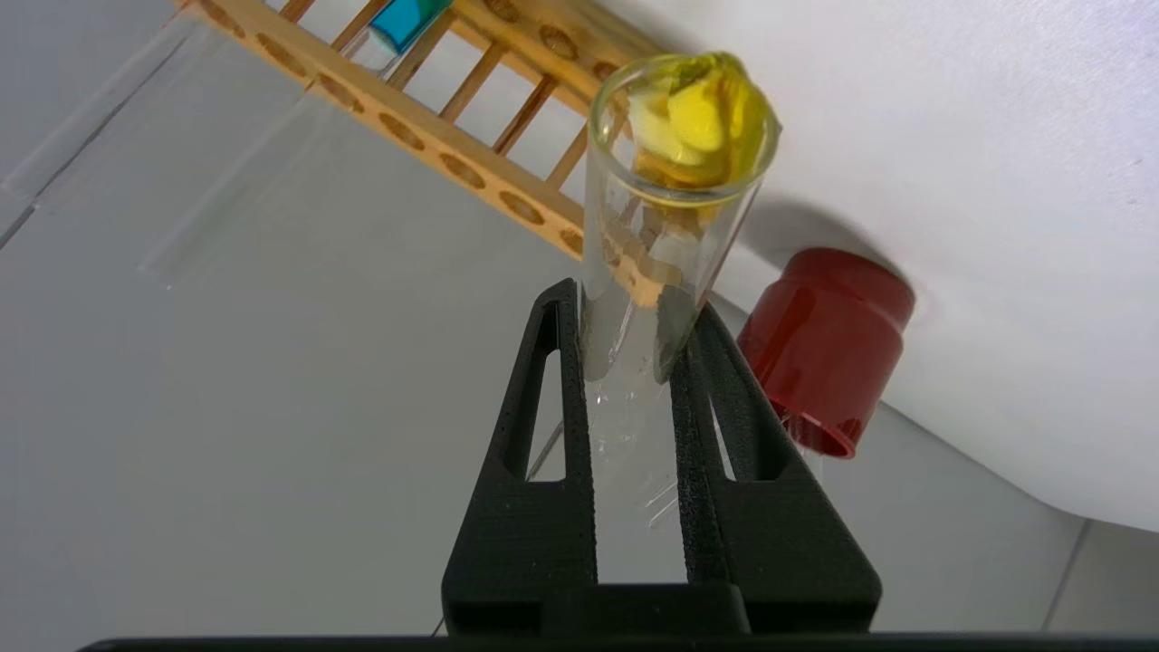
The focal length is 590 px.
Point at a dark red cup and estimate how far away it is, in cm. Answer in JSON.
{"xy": [818, 342], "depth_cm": 28.8}
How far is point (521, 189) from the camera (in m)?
0.226
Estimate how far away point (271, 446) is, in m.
0.421
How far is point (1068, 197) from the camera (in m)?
0.197
